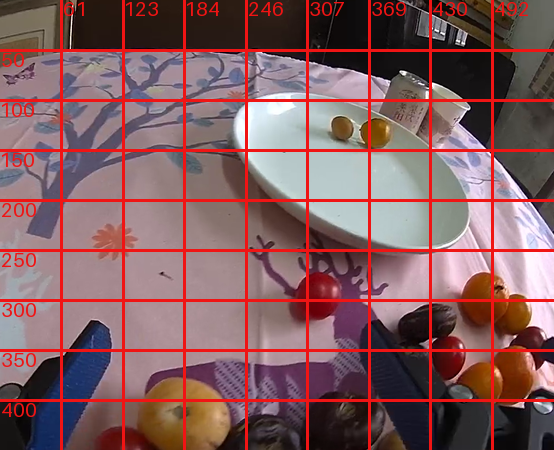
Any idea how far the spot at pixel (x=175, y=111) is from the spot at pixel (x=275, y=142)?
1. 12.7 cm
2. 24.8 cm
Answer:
1
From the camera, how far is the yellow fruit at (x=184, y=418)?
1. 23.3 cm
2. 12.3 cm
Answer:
2
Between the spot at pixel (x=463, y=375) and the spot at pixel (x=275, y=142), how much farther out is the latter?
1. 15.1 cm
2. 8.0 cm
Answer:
1
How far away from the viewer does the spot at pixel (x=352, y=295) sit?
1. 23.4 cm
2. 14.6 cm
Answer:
1
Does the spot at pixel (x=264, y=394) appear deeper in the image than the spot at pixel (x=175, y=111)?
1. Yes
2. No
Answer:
2
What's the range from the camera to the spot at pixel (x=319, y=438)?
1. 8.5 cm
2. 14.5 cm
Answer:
2
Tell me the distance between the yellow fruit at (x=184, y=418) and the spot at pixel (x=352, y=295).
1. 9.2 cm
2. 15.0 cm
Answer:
2
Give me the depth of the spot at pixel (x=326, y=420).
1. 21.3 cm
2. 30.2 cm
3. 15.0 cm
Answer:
3
